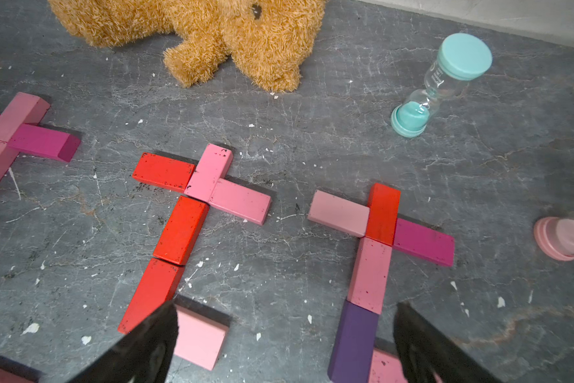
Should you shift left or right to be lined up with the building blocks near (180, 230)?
left
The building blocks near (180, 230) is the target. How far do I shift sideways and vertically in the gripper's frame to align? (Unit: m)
left 0.109 / down 0.045
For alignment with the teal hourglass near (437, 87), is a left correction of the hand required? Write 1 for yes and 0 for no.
0
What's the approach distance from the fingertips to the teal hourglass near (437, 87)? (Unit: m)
0.174
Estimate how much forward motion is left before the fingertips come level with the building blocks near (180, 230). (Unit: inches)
4.5
